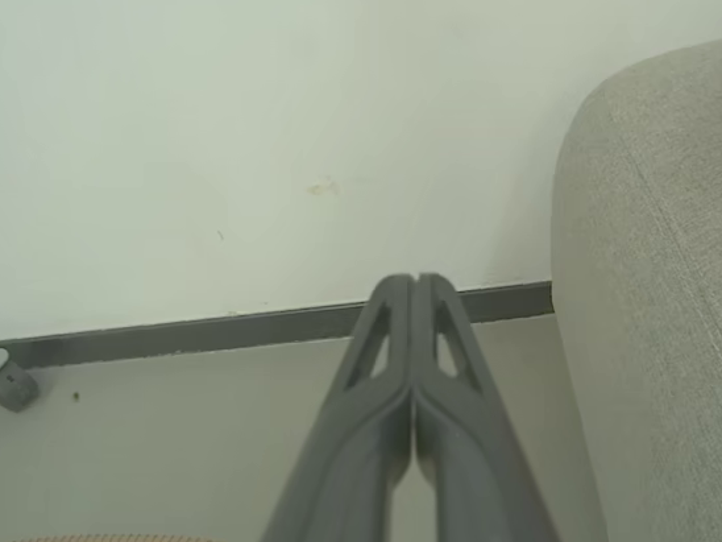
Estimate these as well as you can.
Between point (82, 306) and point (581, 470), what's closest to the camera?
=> point (581, 470)
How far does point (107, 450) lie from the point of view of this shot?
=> 767 mm
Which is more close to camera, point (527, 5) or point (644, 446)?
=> point (644, 446)
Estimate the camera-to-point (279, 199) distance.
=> 711 mm
